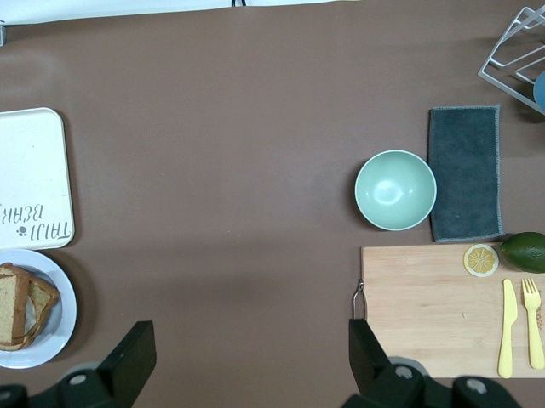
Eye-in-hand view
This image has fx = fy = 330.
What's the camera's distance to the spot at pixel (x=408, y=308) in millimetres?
578
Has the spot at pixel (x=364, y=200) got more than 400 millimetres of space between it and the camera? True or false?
true
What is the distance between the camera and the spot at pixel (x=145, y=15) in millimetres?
612
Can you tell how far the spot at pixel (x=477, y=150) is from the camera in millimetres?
581
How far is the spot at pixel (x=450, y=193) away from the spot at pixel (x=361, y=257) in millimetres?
196
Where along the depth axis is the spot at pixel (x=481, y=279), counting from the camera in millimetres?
572
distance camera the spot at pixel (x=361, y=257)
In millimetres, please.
595
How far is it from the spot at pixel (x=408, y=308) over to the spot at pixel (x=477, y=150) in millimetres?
305
